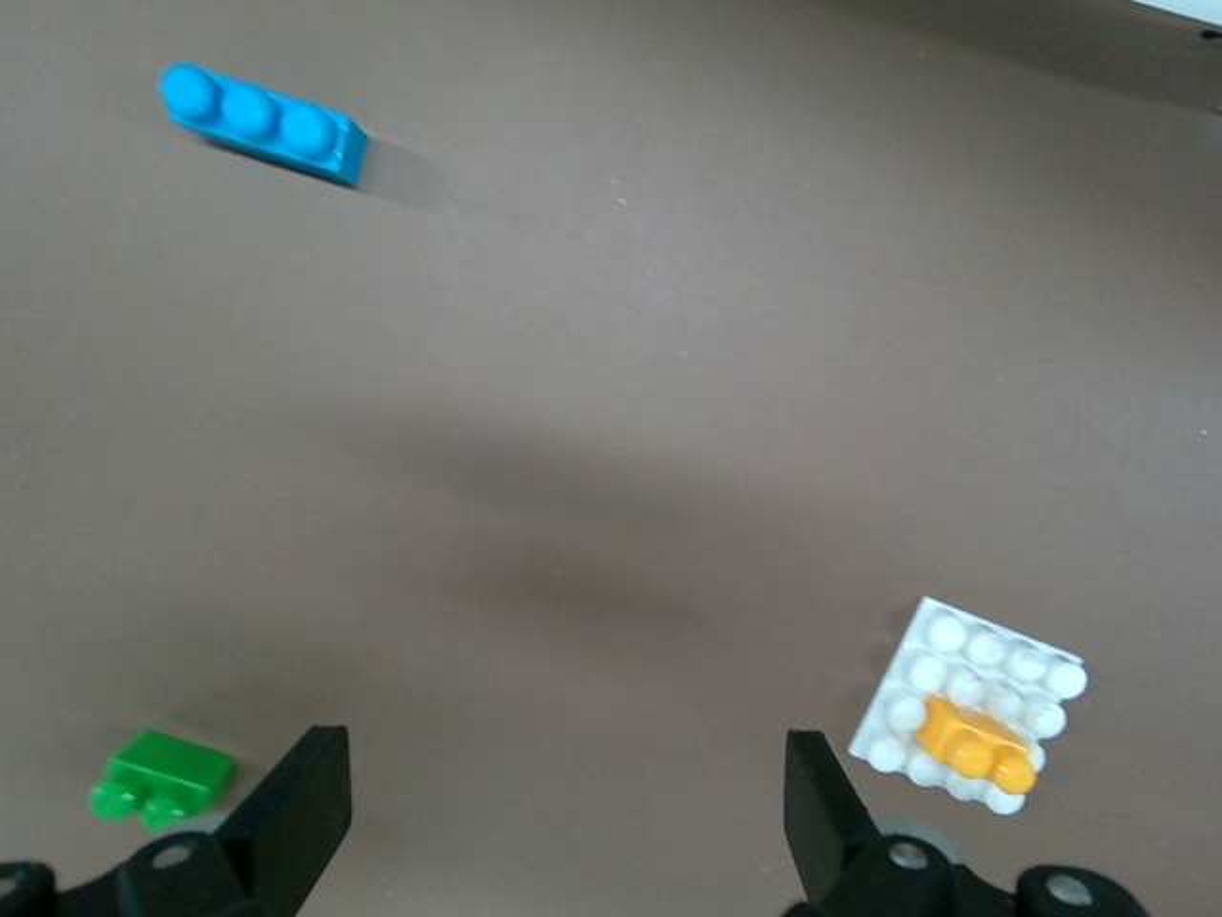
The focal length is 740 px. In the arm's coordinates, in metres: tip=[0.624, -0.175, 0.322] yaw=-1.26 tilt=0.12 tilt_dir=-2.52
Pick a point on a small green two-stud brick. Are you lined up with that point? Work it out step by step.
Small green two-stud brick: at (167, 778)
Where the gripper would land: (583, 462)
Error right in the picture ≈ -0.272 m
Error up in the picture ≈ -0.191 m
Picture right, in the arm's axes = (cos(yaw), sin(yaw)) = (cos(-1.26), sin(-1.26)) = (0.306, -0.952)
Picture up, in the arm's axes = (-sin(yaw), cos(yaw)) = (0.952, 0.306)
Move = error right × picture right + error up × picture up = -0.272 × (0.306, -0.952) + (-0.191) × (0.952, 0.306) = (-0.265, 0.200) m
New position = tip + move = (0.624, -0.175) + (-0.265, 0.200) = (0.359, 0.025) m
Length of the move = √((-0.265)² + 0.200²) = 0.332 m
Lined up (within 0.02 m)? 0.332 ≥ 0.02, so no
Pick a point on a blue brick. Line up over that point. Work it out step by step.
Blue brick: at (277, 128)
Where the gripper would land: (583, 462)
Error right in the picture ≈ -0.164 m
Error up in the picture ≈ 0.200 m
Picture right, in the arm's axes = (cos(yaw), sin(yaw)) = (cos(-1.26), sin(-1.26)) = (0.306, -0.952)
Picture up, in the arm's axes = (-sin(yaw), cos(yaw)) = (0.952, 0.306)
Move = error right × picture right + error up × picture up = -0.164 × (0.306, -0.952) + 0.200 × (0.952, 0.306) = (0.140, 0.217) m
New position = tip + move = (0.624, -0.175) + (0.140, 0.217) = (0.764, 0.042) m
Length of the move = √(0.140² + 0.217²) = 0.258 m
Lined up before the move (within 0.02 m)? 0.258 ≥ 0.02, so no
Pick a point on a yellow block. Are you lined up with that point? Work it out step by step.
Yellow block: at (978, 746)
Where the gripper would land: (583, 462)
Error right in the picture ≈ 0.259 m
Error up in the picture ≈ -0.191 m
Picture right, in the arm's axes = (cos(yaw), sin(yaw)) = (cos(-1.26), sin(-1.26)) = (0.306, -0.952)
Picture up, in the arm's axes = (-sin(yaw), cos(yaw)) = (0.952, 0.306)
Move = error right × picture right + error up × picture up = 0.259 × (0.306, -0.952) + (-0.191) × (0.952, 0.306) = (-0.103, -0.305) m
New position = tip + move = (0.624, -0.175) + (-0.103, -0.305) = (0.521, -0.480) m
Length of the move = √((-0.103)² + (-0.305)²) = 0.322 m
Lined up (within 0.02 m)? 0.322 ≥ 0.02, so no
